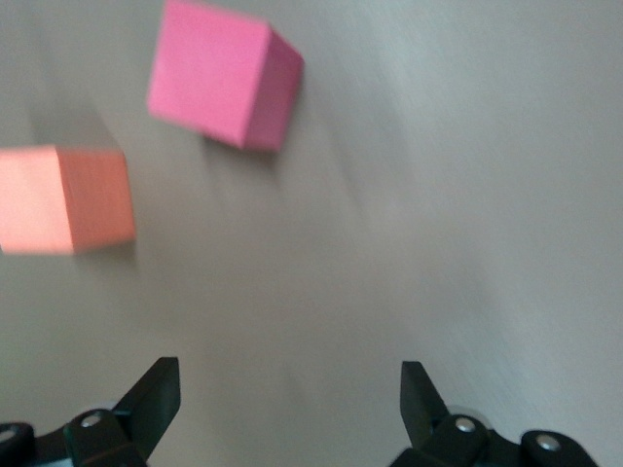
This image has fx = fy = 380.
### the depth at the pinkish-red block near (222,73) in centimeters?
About 19.4 cm.

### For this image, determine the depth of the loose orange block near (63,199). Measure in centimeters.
About 23.2 cm.

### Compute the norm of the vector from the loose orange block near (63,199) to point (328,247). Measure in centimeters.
About 17.0 cm.

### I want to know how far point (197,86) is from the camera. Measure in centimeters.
About 19.8 cm.

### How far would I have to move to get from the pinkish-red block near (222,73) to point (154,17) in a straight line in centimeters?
About 11.3 cm.

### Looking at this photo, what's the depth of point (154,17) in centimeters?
About 25.9 cm.

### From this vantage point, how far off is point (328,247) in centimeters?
About 25.8 cm.

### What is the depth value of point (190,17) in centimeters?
About 19.2 cm.

